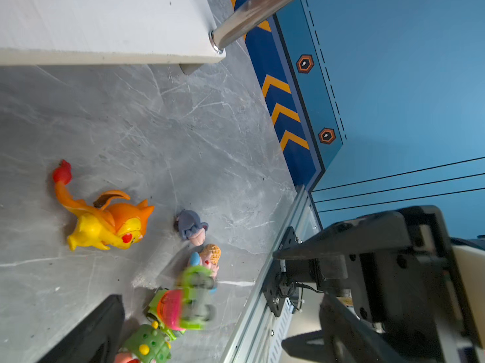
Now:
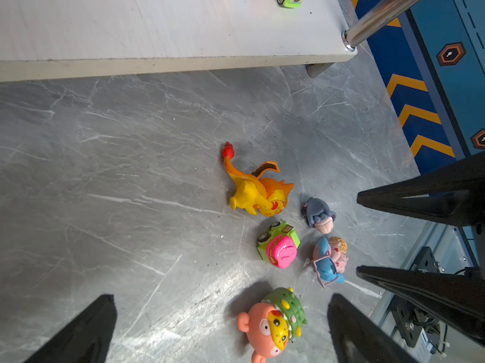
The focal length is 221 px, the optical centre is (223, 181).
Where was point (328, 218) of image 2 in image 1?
[200, 230]
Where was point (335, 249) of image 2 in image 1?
[206, 261]
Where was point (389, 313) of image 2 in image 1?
[261, 294]
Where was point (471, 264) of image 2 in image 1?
[319, 230]
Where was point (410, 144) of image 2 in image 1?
[280, 139]
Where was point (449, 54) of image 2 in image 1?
[304, 63]
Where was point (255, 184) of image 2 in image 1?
[98, 218]
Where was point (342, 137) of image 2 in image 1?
[220, 138]
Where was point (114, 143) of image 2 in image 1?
out of view
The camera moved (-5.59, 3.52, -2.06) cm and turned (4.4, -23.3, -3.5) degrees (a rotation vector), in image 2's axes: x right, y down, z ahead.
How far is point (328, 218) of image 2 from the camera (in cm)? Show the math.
In image 1: (200, 230)
Lens distortion: small
Corrected for the turn = (200, 230) rotated by (-4.4, 23.3, 3.5) degrees = (289, 252)
Shift in x = 289 - 328 = -39 px
Pixels from centre = 289 - 223 = 66 px
Depth = (focal length * move right - pixels from centre * move ahead) / shift = (221 * (-5.59) - 66 * (-2.06)) / (-39) = (-1235.39 - (-135.96)) / (-39) = -1099.43 / (-39) = 28.2 cm
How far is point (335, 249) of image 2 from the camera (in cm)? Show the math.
In image 1: (206, 261)
Lens distortion: small
Corrected for the turn = (206, 261) rotated by (-4.4, 23.3, 3.5) degrees = (294, 287)
Shift in x = 294 - 335 = -41 px
Pixels from centre = 294 - 223 = 71 px
Depth = (focal length * move right - pixels from centre * move ahead) / shift = (221 * (-5.59) - 71 * (-2.06)) / (-41) = (-1235.39 - (-146.26)) / (-41) = -1089.13 / (-41) = 26.6 cm
